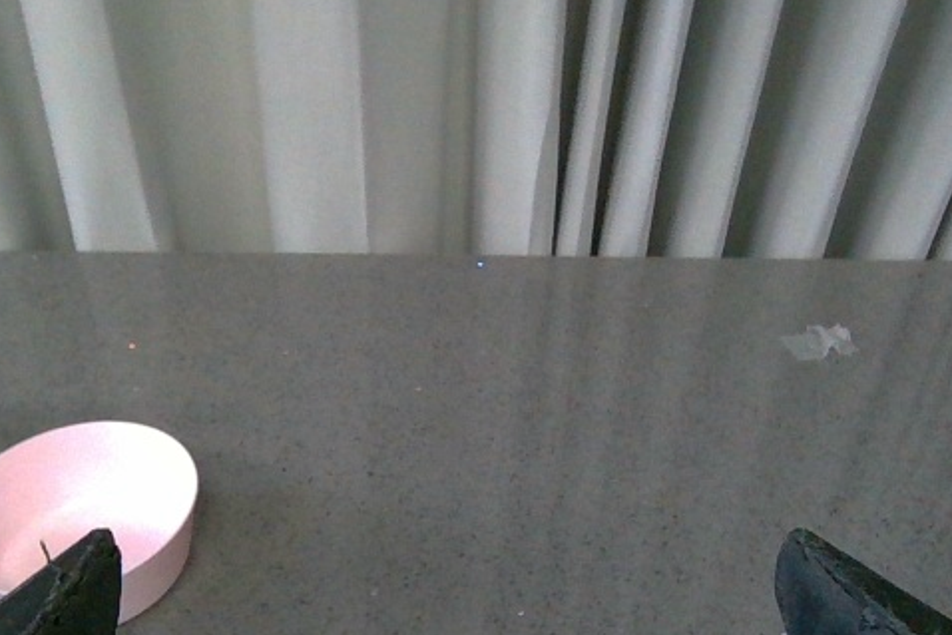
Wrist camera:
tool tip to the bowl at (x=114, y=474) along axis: 27.5 cm
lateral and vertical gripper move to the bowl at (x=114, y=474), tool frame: left by 15.7 cm / down by 19.8 cm
